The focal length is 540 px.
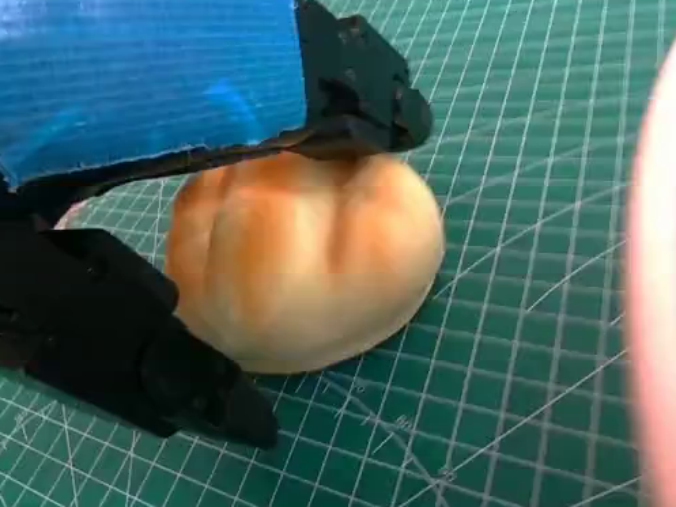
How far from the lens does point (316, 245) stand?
0.122m

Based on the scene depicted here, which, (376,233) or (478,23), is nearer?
(376,233)

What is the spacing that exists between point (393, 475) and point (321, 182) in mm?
70

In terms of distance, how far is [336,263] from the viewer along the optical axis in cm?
12.3

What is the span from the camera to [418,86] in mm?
217

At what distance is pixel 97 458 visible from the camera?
0.151 metres

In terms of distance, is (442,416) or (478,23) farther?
(478,23)

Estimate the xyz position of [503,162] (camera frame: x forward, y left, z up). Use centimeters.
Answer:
(17.7, -5.4, 3.0)

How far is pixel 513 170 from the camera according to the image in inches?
6.84

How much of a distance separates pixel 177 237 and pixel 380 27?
0.563 feet

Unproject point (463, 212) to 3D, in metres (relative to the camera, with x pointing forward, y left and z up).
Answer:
(0.169, -0.039, 0.013)

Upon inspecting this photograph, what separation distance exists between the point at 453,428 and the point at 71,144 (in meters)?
0.106

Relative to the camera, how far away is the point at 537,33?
8.49 inches

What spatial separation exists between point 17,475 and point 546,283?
0.534 ft

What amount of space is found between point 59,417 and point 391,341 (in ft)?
0.352

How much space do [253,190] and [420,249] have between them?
0.138 ft

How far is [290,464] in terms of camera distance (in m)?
0.134

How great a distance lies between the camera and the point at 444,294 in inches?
6.01

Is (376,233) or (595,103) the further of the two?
(595,103)

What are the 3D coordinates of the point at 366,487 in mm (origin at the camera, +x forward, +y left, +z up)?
(126, -6, -54)

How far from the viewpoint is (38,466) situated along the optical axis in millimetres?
155
